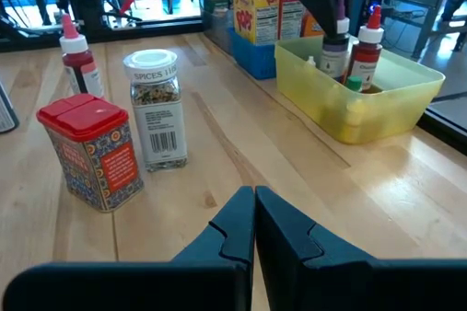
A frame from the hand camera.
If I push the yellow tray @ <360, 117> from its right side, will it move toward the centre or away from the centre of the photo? toward the centre
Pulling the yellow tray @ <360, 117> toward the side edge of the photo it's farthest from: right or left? left
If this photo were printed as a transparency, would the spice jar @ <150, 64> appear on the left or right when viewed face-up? left
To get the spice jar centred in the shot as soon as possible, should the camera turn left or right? left
